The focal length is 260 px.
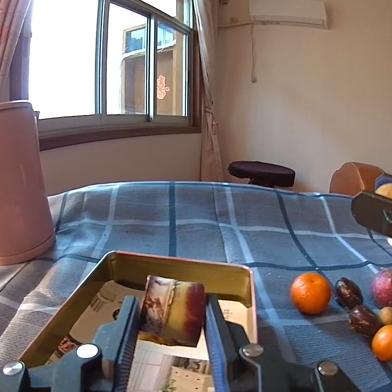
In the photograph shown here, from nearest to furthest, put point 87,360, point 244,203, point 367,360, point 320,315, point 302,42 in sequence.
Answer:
point 87,360 < point 367,360 < point 320,315 < point 244,203 < point 302,42

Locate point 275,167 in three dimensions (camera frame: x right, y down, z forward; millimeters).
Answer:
(726, -280, 2235)

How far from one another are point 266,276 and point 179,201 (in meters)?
0.210

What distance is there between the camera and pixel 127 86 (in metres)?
1.614

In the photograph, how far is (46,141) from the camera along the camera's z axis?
1.012 meters

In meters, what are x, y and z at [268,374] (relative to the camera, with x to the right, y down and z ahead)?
(0.023, 0.052, 0.059)

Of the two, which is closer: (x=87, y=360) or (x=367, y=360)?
(x=87, y=360)

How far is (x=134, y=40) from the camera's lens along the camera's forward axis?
5.176 ft

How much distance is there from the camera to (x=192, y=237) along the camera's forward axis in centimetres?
37.4

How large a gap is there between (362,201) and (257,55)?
2.703 metres

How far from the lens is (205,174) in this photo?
2.534 m

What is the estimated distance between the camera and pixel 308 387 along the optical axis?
5.6 centimetres

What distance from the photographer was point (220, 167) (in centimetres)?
253.4

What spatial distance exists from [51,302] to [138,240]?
17.1 centimetres

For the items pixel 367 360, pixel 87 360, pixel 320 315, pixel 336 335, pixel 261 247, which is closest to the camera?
pixel 87 360

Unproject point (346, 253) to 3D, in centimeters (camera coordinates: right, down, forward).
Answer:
(25.5, 8.5, 36.2)

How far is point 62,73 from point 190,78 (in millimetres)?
1362

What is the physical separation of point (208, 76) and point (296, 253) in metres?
2.253

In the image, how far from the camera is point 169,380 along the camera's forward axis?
149 mm

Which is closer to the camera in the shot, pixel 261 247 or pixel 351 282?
pixel 351 282

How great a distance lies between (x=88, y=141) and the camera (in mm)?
1261

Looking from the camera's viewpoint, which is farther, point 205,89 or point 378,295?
point 205,89

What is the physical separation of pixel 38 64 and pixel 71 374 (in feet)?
4.501
